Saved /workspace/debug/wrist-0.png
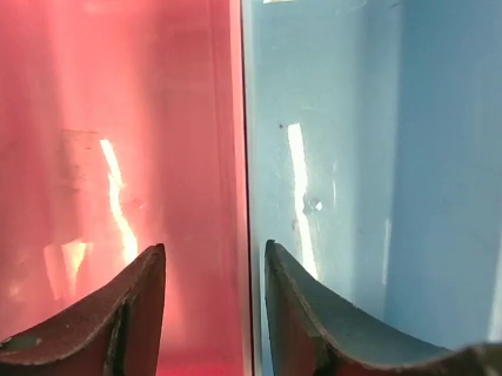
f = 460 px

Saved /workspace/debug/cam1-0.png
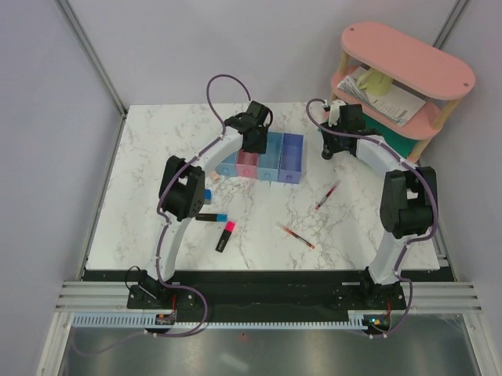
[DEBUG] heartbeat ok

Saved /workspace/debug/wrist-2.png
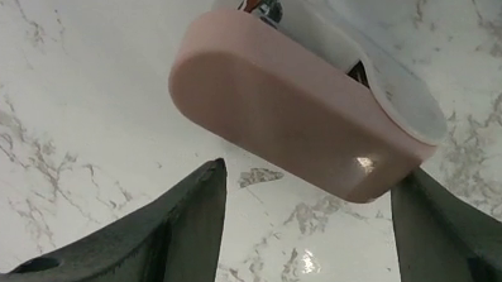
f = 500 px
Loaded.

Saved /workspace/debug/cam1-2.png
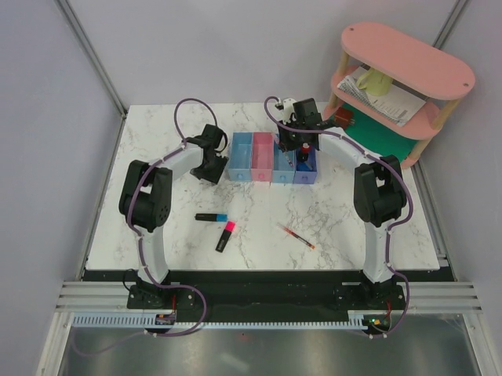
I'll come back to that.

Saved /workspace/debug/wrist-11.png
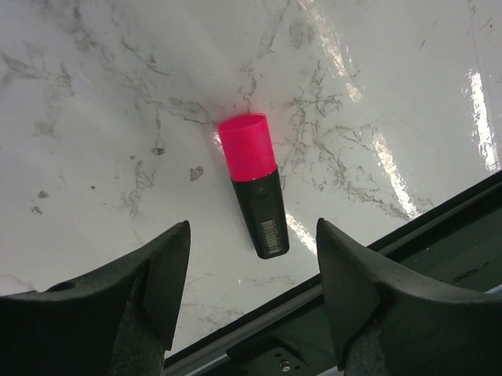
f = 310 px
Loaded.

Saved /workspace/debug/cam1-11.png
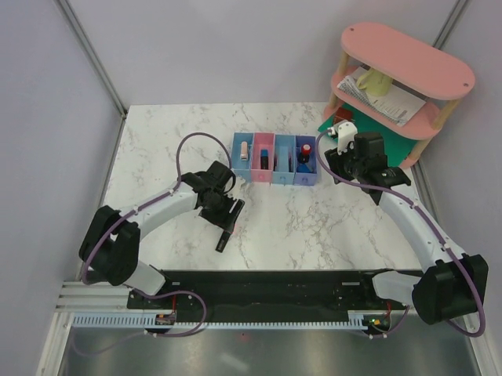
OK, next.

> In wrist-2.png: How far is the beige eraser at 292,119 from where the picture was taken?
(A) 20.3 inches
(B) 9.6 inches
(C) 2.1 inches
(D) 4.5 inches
D
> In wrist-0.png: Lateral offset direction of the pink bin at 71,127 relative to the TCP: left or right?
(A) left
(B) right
A
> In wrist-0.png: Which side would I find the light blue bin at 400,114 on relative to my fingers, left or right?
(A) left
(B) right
B
